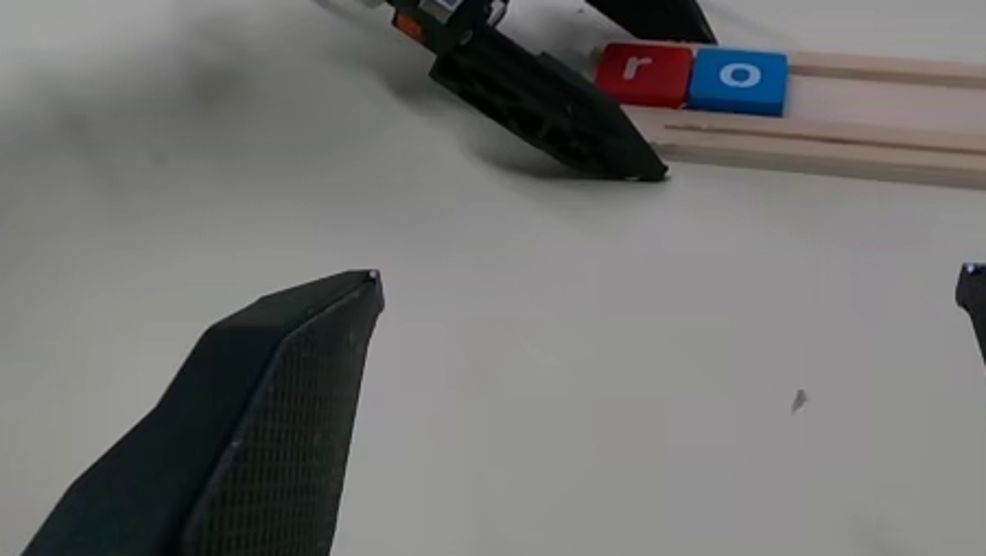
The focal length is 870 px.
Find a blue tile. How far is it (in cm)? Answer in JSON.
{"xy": [735, 79], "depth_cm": 27.7}
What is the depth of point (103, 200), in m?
0.259
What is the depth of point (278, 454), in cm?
7.1
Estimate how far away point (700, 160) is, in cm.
26.2
